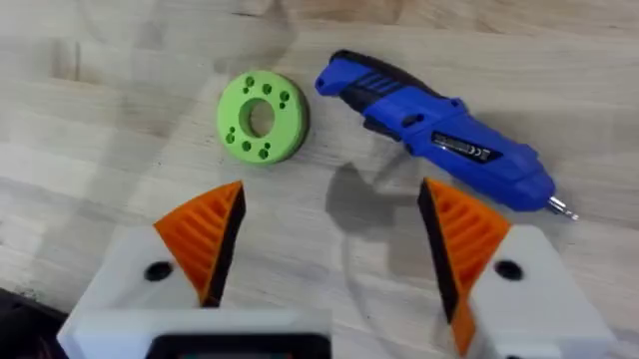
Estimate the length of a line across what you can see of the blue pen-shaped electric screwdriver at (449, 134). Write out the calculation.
Actual span ≈ 19.6 cm
Edges: (327, 66), (553, 192)
Apparent span = √((553 − 327)² + (192 − 66)²) = 259 px
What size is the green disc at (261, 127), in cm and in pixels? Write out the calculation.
Actual span ≈ 8.6 cm
Edges: (261, 71), (261, 163)
Apparent span = 163 − 71 = 92 px
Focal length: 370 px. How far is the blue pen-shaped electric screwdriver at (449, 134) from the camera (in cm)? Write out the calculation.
Depth = focal length × actual span ÷ apparent span = 370 × 19.6 ÷ 259 = 28.0 cm
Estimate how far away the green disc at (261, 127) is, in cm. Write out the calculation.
Depth = focal length × actual span ÷ apparent span = 370 × 8.6 ÷ 92 = 34.6 cm
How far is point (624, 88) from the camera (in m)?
0.277
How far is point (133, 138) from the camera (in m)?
0.413
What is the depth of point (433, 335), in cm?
33.1
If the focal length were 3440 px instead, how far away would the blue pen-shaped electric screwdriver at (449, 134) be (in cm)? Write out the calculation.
Depth = focal length × actual span ÷ apparent span = 3440 × 19.6 ÷ 259 = 260.3 cm
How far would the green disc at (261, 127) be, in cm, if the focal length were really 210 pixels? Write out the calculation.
Depth = focal length × actual span ÷ apparent span = 210 × 8.6 ÷ 92 = 19.6 cm
